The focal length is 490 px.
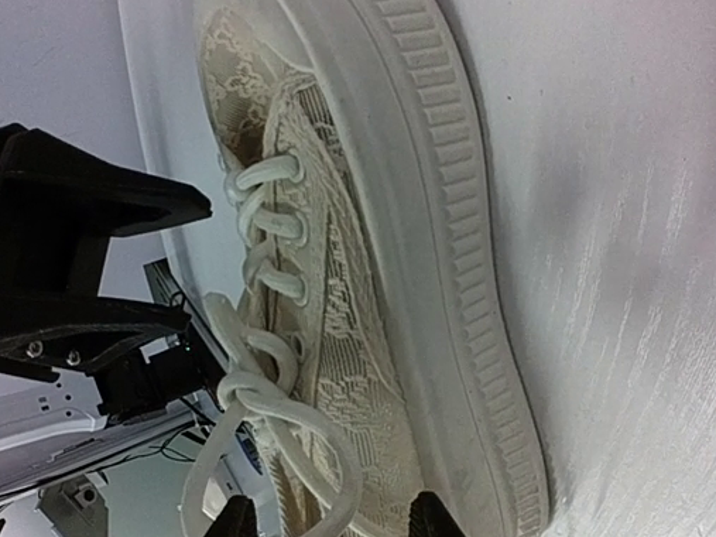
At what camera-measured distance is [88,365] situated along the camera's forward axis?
0.573ft

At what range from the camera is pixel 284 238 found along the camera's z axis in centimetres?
12.8

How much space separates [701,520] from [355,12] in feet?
0.53

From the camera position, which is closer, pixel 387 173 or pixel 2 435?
pixel 387 173

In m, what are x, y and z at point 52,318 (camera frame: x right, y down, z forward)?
(-0.098, 0.016, 0.136)

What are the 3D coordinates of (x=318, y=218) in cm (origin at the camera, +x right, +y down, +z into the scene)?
(-0.9, -1.2, 11.5)

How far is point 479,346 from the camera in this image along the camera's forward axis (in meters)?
0.14

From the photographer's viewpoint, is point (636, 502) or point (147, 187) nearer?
point (636, 502)

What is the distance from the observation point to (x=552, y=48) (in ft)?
0.33

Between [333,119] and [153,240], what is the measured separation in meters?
0.64

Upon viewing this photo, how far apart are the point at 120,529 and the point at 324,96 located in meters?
1.71

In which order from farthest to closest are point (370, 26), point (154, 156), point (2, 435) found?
1. point (154, 156)
2. point (2, 435)
3. point (370, 26)

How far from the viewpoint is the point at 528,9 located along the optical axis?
100 mm

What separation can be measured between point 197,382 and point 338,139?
51.0 cm

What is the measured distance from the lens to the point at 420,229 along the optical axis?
0.12 meters

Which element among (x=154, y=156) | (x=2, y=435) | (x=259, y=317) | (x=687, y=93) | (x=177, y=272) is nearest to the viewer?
(x=687, y=93)

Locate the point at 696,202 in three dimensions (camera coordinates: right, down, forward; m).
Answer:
(0.071, -0.013, 0.084)

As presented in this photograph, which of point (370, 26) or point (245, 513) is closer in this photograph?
point (245, 513)

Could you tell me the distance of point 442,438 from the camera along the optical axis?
128 mm

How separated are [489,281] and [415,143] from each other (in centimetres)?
4.8

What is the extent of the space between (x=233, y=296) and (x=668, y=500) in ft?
1.20

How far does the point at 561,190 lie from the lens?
11.3 centimetres

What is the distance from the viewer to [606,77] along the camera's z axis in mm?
91
